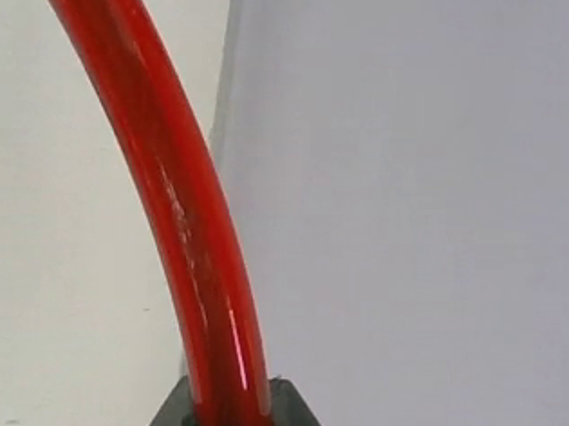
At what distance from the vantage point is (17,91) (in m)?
0.494

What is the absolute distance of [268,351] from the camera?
694 mm

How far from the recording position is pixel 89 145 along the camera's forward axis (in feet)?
1.823

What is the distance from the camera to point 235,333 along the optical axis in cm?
10.5

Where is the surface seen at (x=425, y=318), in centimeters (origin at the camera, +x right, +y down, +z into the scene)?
(11.8, 9.0, 59.4)

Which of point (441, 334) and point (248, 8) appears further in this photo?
point (248, 8)

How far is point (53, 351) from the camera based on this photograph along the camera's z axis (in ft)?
1.890

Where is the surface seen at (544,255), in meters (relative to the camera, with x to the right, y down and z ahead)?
(0.194, 0.033, 0.535)

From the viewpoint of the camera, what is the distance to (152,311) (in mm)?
666

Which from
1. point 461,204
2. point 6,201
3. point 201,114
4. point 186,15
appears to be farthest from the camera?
point 201,114

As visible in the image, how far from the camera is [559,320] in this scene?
0.531m

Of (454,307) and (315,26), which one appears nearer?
(454,307)

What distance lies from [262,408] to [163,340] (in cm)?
60.1

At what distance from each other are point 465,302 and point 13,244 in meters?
0.357

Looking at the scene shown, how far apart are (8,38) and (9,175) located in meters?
0.094

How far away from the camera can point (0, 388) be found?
54.1cm

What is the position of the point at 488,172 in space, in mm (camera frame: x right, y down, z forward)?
(155, -30, 555)

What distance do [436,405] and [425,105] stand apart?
9.82 inches

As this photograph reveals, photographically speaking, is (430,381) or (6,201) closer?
(6,201)

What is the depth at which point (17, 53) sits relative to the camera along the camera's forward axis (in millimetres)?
487

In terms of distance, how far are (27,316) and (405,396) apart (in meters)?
0.328

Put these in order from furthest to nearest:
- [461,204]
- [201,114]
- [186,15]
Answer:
[201,114] > [186,15] > [461,204]

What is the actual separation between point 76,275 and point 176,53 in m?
0.204
